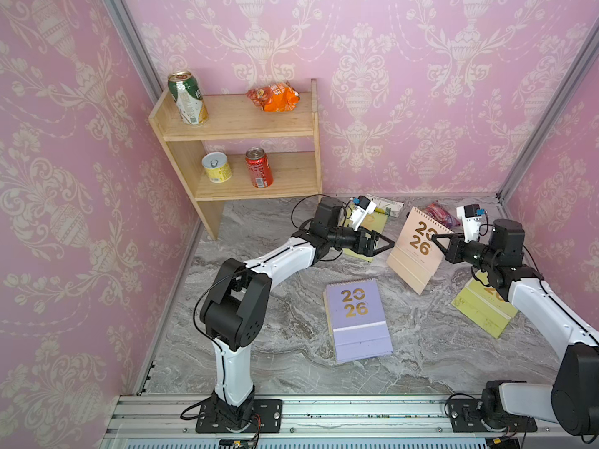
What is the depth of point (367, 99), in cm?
95.3
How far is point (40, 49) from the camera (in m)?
0.579
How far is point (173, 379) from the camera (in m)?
0.814
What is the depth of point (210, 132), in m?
0.780
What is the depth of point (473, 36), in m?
0.815
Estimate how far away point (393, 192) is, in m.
1.262
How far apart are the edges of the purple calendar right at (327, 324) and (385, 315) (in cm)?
16.4
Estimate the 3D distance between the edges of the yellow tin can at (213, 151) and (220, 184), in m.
0.103
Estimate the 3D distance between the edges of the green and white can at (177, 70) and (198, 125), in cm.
12.6
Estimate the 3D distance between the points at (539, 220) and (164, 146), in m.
1.176
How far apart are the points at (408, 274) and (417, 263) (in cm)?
5.4
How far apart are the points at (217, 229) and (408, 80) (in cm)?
80.9
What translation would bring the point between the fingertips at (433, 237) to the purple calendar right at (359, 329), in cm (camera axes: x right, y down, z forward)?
-20.1, 25.5, 0.8
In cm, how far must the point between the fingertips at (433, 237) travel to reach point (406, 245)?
9.0
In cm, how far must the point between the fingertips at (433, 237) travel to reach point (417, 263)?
9.3
